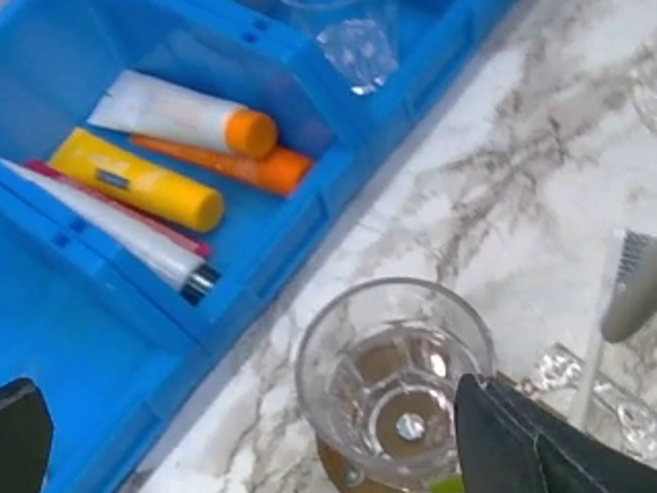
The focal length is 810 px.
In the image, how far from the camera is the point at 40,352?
1.649 ft

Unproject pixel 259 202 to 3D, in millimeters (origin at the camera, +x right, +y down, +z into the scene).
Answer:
(-45, -28, 526)

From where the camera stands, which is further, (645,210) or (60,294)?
(60,294)

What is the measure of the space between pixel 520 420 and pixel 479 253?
14.56 inches

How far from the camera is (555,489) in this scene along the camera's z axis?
9.8 centimetres

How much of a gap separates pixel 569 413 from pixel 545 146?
0.231 m

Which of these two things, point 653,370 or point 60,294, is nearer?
point 653,370

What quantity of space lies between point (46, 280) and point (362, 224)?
0.702 feet

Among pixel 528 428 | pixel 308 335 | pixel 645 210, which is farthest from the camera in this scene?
pixel 645 210

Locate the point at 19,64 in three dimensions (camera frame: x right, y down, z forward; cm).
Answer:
(-20.4, -11.9, 52.6)

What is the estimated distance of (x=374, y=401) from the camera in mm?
409

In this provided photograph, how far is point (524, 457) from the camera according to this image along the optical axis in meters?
0.109

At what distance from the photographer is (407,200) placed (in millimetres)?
511

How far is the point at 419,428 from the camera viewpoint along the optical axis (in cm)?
40.3

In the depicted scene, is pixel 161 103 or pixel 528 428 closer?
pixel 528 428

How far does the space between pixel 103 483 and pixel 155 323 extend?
9.5cm

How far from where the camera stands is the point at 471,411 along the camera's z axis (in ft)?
0.453

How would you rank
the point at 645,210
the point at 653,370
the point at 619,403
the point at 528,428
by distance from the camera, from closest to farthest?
the point at 528,428
the point at 619,403
the point at 653,370
the point at 645,210

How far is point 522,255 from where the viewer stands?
476 millimetres

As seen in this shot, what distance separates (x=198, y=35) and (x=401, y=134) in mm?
137

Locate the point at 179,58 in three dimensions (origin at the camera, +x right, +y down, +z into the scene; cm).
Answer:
(-9.6, -12.1, 52.3)

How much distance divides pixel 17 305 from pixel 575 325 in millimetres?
352

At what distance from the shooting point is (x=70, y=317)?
1.678ft
